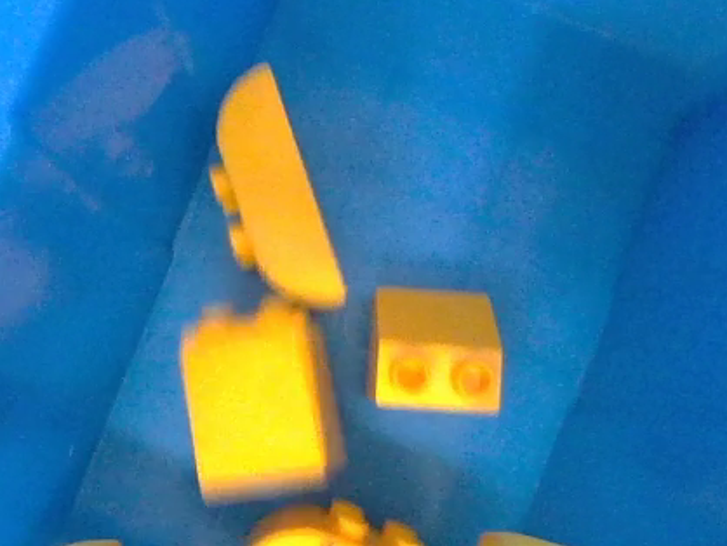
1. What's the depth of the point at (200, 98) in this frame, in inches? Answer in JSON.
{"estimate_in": 6.8}
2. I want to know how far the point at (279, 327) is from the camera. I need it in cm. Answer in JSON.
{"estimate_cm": 15.8}
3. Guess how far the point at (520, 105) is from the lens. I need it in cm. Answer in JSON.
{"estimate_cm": 21.5}
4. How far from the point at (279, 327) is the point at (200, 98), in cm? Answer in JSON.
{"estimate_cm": 6.4}
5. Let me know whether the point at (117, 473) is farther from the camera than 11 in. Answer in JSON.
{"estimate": false}
